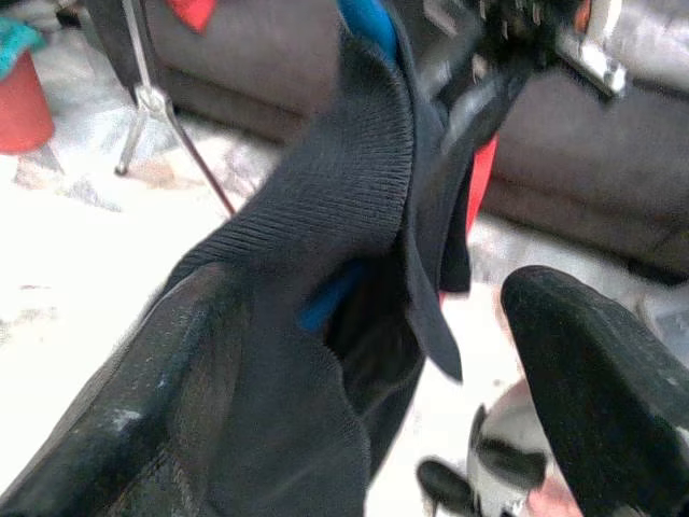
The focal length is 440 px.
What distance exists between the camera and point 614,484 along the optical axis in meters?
0.063

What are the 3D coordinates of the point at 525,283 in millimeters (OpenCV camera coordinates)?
(38, 6, 94)

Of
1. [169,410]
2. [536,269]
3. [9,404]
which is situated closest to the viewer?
[169,410]

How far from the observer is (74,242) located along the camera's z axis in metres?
0.997

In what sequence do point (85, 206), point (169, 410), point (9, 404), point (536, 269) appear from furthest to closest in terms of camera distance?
point (85, 206) > point (9, 404) > point (536, 269) > point (169, 410)

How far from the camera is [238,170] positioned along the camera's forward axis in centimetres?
119.1

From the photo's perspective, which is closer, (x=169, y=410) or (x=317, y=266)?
(x=169, y=410)

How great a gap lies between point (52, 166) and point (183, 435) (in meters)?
1.331

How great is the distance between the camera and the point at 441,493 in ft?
2.549

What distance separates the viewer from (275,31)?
0.913m

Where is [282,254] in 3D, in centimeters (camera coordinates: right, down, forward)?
(-1.6, -0.1, 10.2)

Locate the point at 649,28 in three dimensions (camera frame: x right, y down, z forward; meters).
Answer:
(0.570, -0.435, 0.830)

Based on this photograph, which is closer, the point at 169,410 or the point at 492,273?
the point at 169,410

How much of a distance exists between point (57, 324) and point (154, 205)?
0.351 m

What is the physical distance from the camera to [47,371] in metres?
0.835

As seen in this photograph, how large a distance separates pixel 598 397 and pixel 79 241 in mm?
1147

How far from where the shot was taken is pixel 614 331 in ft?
0.221

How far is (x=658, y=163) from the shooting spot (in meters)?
0.910

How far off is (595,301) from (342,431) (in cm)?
9.9

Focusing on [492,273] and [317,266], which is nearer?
[317,266]

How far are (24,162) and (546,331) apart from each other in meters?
1.393

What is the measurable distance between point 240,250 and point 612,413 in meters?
0.076

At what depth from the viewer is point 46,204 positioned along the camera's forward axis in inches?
41.39
